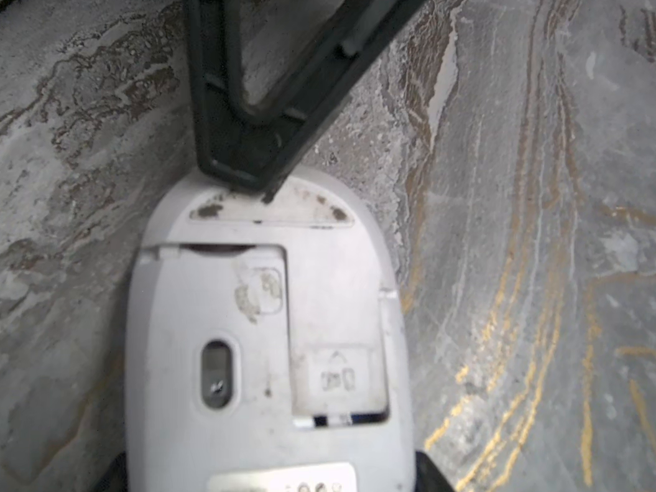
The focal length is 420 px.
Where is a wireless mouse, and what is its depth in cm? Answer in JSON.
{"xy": [270, 418], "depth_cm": 7.6}
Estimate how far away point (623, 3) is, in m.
0.175
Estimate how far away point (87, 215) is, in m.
0.130
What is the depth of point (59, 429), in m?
0.105
